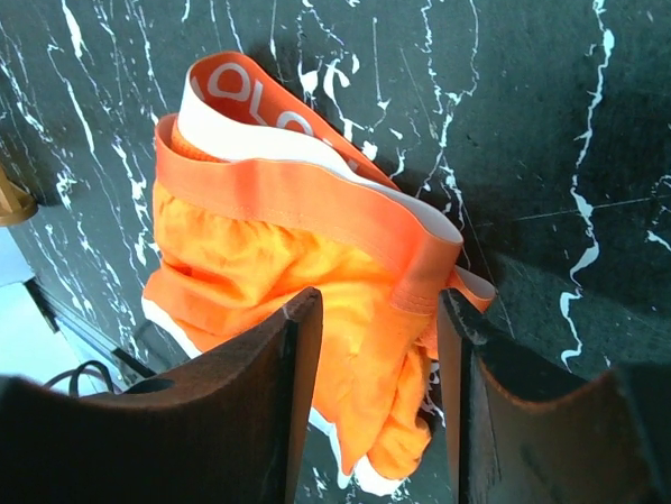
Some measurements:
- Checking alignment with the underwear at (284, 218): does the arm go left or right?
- Left.
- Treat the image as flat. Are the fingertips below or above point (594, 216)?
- Below.
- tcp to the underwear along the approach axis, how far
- 5.0 centimetres.
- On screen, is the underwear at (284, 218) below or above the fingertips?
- Above.
